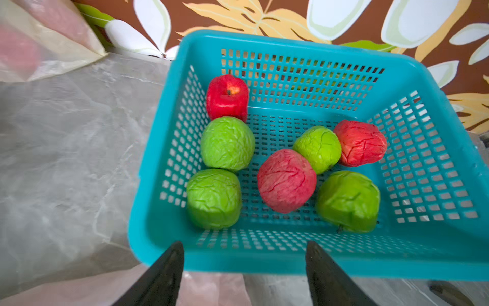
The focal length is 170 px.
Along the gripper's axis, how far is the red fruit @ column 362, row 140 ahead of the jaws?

15.8cm

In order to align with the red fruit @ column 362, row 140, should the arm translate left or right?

right

